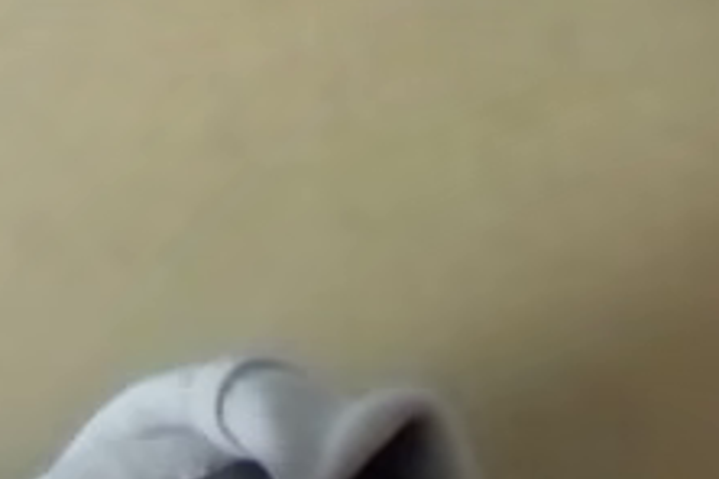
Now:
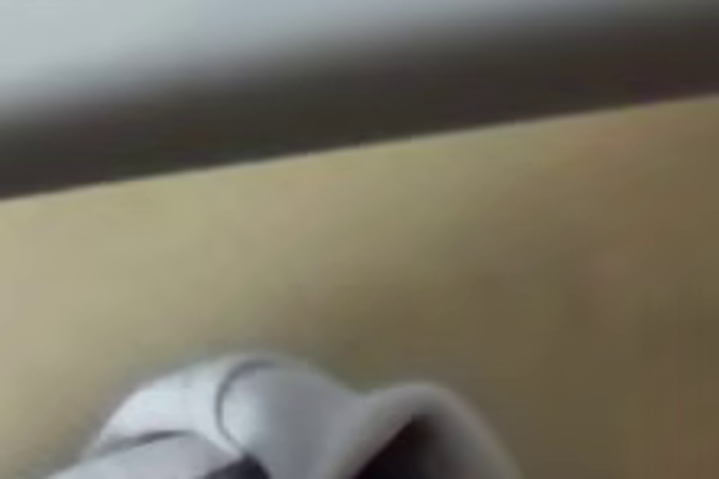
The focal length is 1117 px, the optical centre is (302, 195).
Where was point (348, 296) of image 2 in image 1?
out of view
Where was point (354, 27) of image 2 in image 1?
out of view
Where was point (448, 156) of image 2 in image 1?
out of view
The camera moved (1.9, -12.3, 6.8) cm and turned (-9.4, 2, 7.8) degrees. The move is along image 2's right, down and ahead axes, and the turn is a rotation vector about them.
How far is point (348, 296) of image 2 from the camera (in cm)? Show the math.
Same point in image 1: out of view, so can't triangulate
Estimated depth ≈ 17.6 cm
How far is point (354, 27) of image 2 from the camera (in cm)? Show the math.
Same point in image 1: out of view, so can't triangulate
Estimated depth ≈ 21.4 cm
